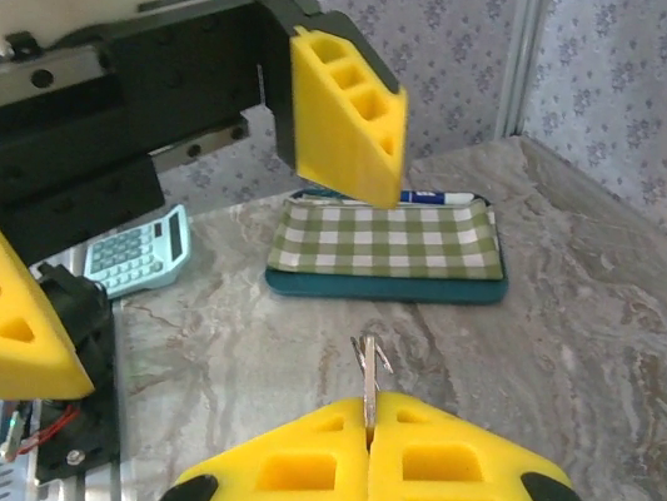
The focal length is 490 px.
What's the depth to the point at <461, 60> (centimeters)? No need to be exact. ~82 cm
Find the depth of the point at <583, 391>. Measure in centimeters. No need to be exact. ~49 cm
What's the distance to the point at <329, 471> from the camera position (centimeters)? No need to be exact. ~7 cm
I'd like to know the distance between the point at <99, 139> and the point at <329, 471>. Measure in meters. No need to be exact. ~0.14 m
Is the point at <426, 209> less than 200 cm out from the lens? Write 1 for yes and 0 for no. 1
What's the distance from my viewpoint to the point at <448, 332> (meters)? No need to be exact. ~0.56 m
